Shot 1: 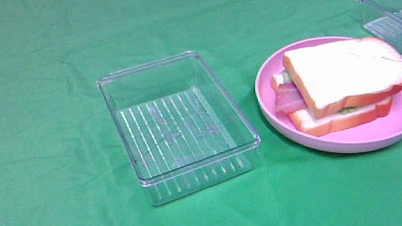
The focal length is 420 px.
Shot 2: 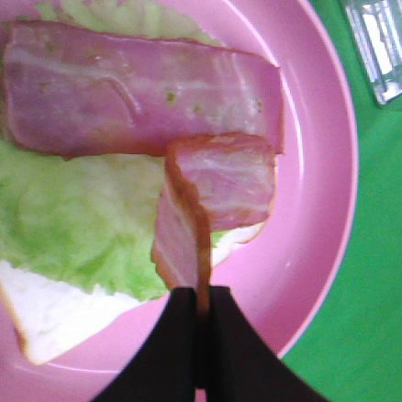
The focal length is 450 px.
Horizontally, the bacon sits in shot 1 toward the right.
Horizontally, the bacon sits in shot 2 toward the left.
